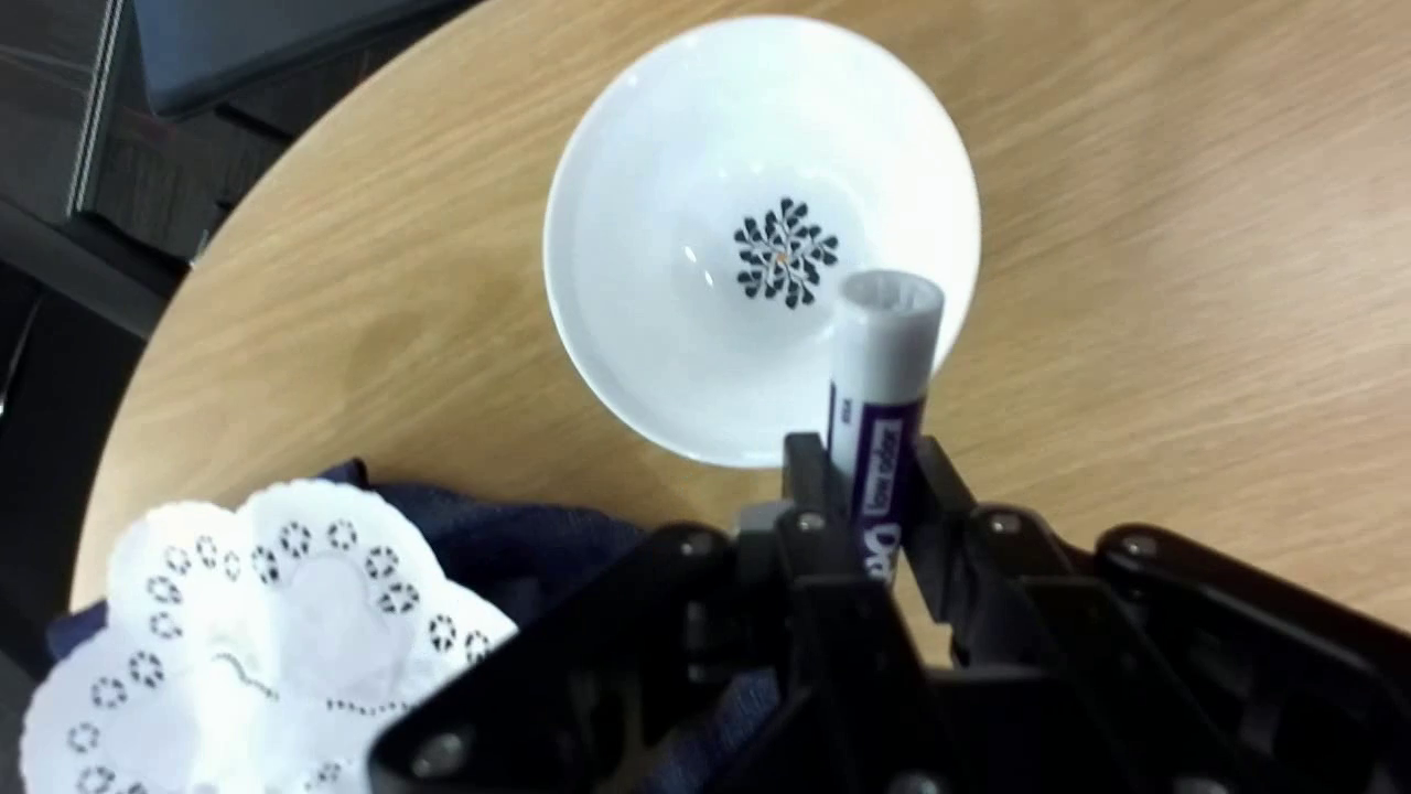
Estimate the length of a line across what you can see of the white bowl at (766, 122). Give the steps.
Real size ≈ 14.9 cm
Edge pixels: (567, 348), (947, 114)
Apparent size = √((947 - 567)² + (348 - 114)²) = 446 px
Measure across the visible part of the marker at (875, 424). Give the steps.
Real size ≈ 1.6 cm
Edge pixels: (830, 416), (918, 432)
Apparent size = √((918 - 830)² + (432 - 416)²) = 89 px
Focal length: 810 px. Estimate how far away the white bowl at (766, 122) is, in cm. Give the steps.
Depth = focal length · real size / apparent size = 810 · 14.9 / 446 = 27.1 cm
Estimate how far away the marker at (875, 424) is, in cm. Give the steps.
Depth = focal length · real size / apparent size = 810 · 1.6 / 89 = 14.6 cm
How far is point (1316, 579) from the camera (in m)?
0.295
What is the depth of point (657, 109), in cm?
27.9
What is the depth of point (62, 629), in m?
0.395
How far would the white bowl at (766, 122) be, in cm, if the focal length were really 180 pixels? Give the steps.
Depth = focal length · real size / apparent size = 180 · 14.9 / 446 = 6.0 cm
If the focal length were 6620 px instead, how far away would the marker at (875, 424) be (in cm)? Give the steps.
Depth = focal length · real size / apparent size = 6620 · 1.6 / 89 = 119.0 cm
